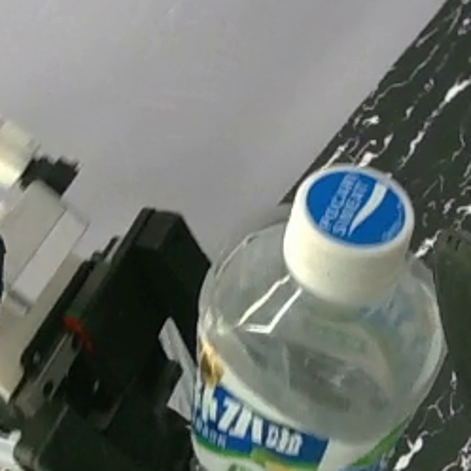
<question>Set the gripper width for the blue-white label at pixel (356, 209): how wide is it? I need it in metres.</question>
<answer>0.024 metres</answer>
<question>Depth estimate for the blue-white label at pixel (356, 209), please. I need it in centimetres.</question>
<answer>17.9 centimetres</answer>
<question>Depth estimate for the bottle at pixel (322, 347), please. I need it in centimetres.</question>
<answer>19.1 centimetres</answer>
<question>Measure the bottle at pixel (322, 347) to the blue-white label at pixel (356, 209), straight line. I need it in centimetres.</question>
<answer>3.9 centimetres</answer>
